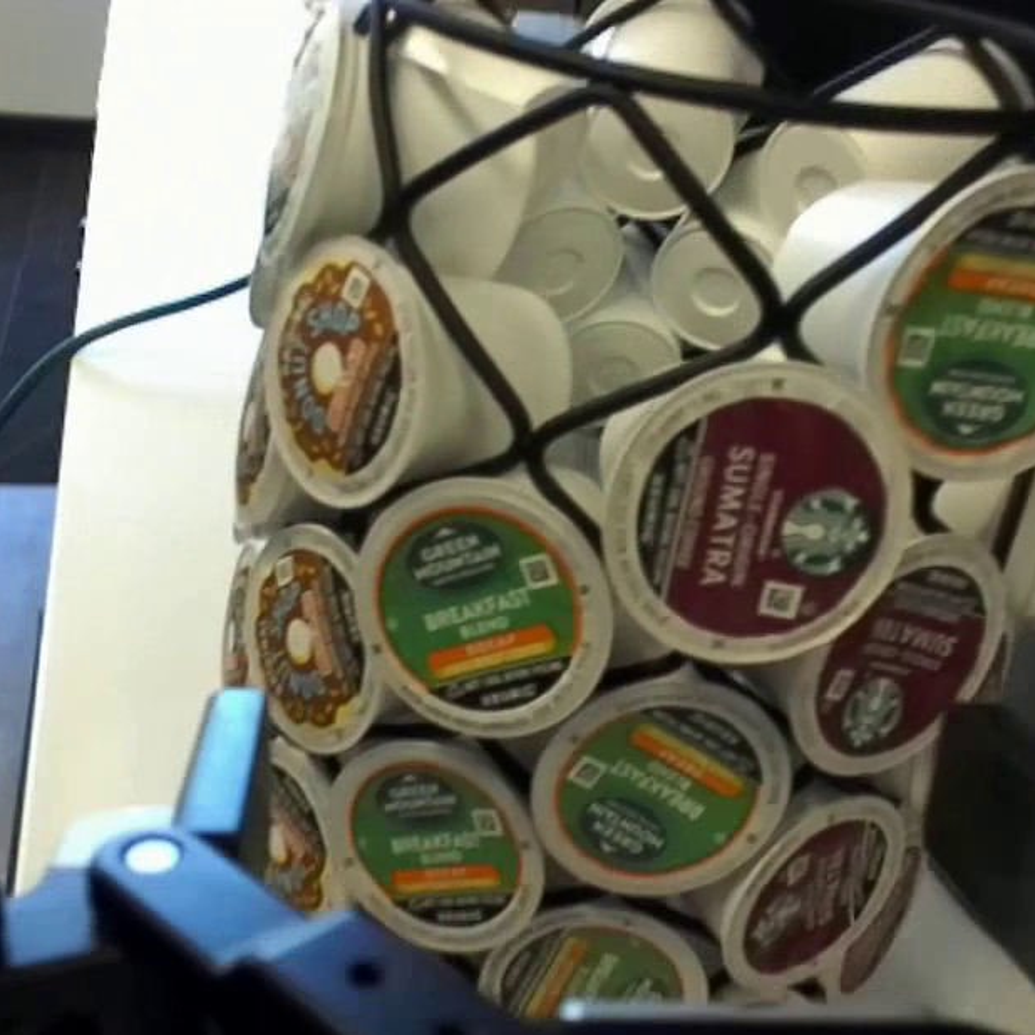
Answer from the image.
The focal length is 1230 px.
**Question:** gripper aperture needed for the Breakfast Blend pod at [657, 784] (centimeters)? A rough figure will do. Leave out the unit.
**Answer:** 5

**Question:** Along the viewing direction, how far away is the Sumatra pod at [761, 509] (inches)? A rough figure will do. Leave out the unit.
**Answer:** 8

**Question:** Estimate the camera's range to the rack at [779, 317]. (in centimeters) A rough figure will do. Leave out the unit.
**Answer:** 20

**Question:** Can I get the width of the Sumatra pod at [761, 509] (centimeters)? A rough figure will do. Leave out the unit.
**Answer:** 5

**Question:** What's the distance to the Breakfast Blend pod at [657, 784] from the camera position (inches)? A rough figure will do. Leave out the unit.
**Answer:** 9

